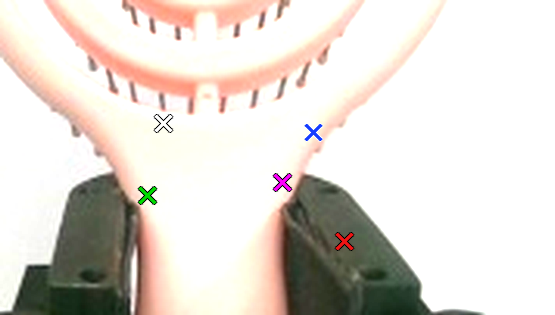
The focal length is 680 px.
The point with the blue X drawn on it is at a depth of 84 millimeters.
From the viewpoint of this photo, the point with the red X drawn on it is 76 millimeters away.
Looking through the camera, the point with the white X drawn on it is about 80 millimeters away.
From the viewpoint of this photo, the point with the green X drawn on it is 80 millimeters away.
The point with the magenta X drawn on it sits 83 millimeters from the camera.
